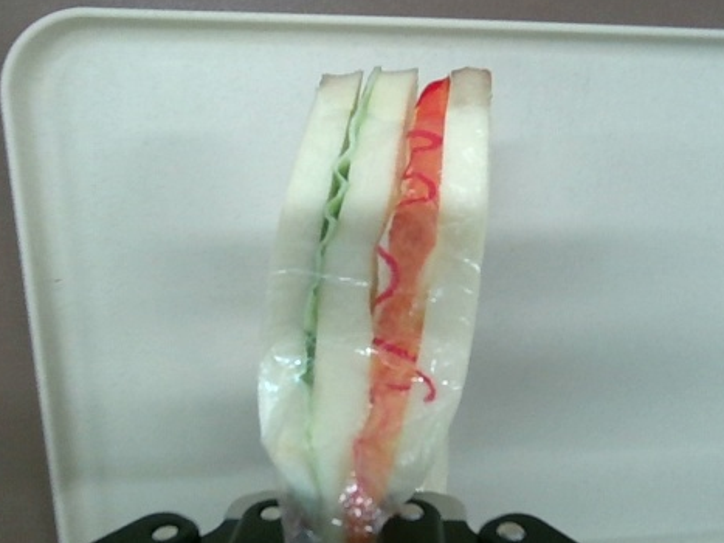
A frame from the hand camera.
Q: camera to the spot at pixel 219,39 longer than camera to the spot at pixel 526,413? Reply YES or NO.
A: NO
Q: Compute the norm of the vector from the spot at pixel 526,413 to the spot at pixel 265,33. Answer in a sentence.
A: I'd say 0.203 m.
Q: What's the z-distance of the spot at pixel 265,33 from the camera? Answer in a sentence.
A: It's 0.241 m away.
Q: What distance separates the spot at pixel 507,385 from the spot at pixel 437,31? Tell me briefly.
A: Best guess: 0.159 m.
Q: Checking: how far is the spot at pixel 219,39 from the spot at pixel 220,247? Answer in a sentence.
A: That's roughly 0.083 m.
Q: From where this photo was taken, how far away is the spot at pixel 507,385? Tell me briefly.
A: Roughly 0.277 m.
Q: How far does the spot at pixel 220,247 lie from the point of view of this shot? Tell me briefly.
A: About 0.258 m.
